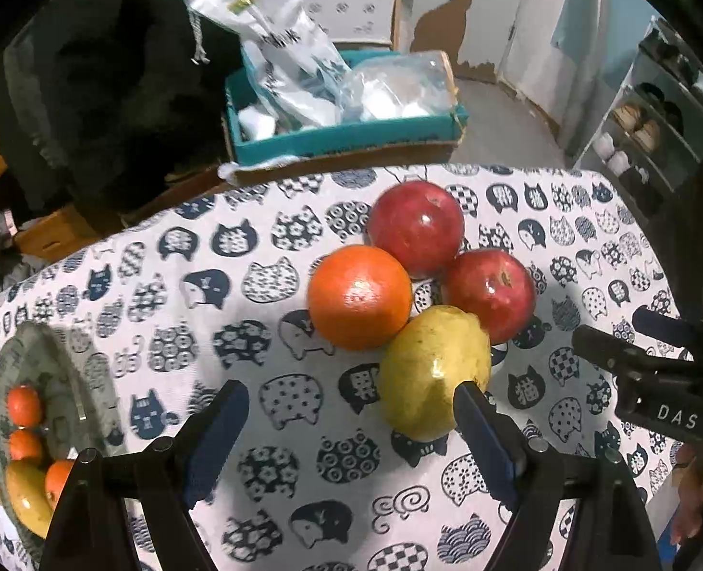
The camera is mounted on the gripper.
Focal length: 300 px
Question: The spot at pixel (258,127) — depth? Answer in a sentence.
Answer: From where the picture was taken, the spot at pixel (258,127) is about 382 mm away.

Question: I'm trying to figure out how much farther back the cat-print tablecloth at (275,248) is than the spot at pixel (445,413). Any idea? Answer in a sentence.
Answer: With the spot at pixel (445,413) set to zero depth, the cat-print tablecloth at (275,248) sits at 89 mm.

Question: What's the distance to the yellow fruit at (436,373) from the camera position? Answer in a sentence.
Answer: The yellow fruit at (436,373) sits 136 mm from the camera.

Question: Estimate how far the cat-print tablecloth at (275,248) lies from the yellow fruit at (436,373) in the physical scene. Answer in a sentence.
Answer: The segment joining the yellow fruit at (436,373) and the cat-print tablecloth at (275,248) has a length of 153 mm.

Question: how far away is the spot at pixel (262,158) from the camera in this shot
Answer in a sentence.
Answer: The z-distance from the camera to the spot at pixel (262,158) is 339 mm.

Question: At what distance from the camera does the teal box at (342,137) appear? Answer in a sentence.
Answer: Looking through the camera, the teal box at (342,137) is about 350 mm away.

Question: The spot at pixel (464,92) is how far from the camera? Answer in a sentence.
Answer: Seen from the camera, the spot at pixel (464,92) lies at a depth of 1182 mm.

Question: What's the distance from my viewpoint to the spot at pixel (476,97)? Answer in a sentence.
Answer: From the viewpoint of this photo, the spot at pixel (476,97) is 1167 mm away.

